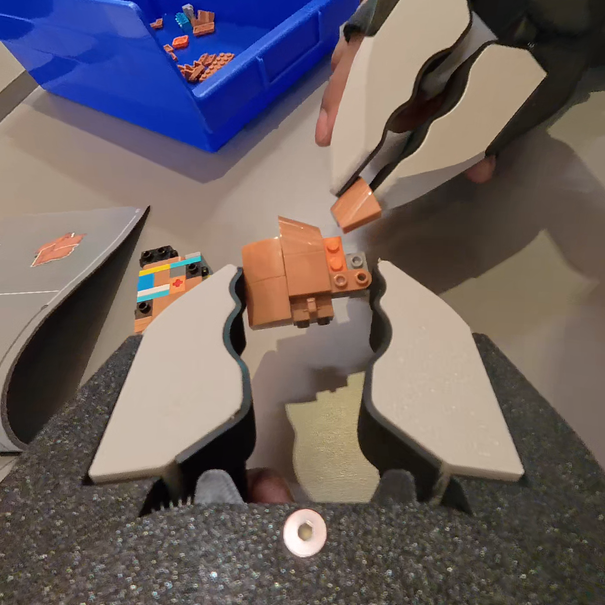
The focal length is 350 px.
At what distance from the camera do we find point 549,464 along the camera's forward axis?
62mm

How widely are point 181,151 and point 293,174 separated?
0.104m

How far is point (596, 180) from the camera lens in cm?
20.5

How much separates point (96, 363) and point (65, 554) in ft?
0.526

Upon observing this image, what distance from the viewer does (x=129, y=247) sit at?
237 millimetres

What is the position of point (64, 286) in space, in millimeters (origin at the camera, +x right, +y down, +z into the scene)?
(-125, -9, 188)

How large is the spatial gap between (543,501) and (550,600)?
0.016m

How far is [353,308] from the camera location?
187mm

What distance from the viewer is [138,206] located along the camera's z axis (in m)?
0.257

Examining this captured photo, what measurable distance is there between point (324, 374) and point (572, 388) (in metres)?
0.107

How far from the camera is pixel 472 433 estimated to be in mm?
68

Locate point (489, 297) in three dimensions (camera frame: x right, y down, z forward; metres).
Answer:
(0.095, -0.003, 0.178)

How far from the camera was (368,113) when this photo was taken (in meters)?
0.127

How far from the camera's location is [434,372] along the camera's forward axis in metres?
0.080

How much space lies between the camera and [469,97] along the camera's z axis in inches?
5.23

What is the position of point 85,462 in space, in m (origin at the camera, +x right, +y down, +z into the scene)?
(-0.039, 0.028, 0.065)

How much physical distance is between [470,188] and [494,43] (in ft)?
0.313
